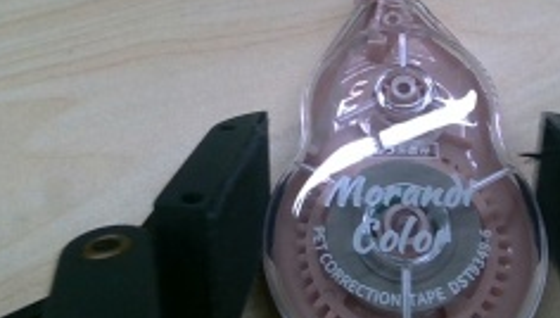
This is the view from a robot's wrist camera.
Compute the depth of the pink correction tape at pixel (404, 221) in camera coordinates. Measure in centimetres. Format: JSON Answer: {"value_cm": 7.6}
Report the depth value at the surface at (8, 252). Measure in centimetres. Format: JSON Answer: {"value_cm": 11.9}
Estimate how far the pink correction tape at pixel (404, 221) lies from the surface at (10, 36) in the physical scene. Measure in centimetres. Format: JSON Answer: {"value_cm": 12.1}
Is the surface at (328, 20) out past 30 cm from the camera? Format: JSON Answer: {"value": false}
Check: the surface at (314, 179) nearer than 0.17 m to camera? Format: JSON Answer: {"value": true}
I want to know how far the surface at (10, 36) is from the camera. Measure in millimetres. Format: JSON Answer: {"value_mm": 147}
